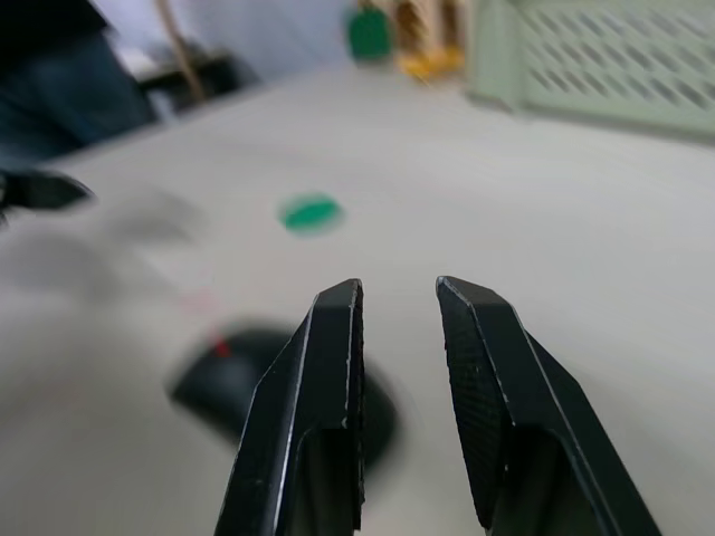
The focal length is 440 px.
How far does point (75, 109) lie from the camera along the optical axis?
86.8 cm

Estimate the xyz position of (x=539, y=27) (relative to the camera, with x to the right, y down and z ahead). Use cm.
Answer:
(17.9, -23.0, 42.2)

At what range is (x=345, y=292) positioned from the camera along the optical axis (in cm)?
8.5

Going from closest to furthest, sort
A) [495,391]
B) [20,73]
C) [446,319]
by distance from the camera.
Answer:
[495,391], [446,319], [20,73]

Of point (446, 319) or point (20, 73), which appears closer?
point (446, 319)

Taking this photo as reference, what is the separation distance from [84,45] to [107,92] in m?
0.094

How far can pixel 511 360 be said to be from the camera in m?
0.066

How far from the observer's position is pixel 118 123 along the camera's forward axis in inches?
35.29

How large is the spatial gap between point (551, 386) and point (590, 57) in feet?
1.448

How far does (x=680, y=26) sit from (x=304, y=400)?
0.434 metres

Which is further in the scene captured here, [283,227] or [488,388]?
[283,227]

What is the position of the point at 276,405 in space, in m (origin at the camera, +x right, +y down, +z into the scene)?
(-0.011, 0.020, 0.063)

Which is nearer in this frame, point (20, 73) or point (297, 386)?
point (297, 386)

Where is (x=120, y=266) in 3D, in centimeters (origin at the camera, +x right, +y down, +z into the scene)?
(-19.3, 0.2, 35.9)

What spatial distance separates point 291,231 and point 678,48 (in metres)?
0.344

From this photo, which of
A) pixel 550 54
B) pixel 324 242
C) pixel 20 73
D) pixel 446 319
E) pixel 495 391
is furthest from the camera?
pixel 20 73

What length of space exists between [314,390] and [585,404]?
39 millimetres

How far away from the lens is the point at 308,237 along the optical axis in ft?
1.084

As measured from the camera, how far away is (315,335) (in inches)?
2.85

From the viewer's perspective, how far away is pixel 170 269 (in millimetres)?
338

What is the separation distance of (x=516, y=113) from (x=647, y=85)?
0.117 m

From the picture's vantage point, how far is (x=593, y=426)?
0.060 meters

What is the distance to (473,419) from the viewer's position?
0.233 feet
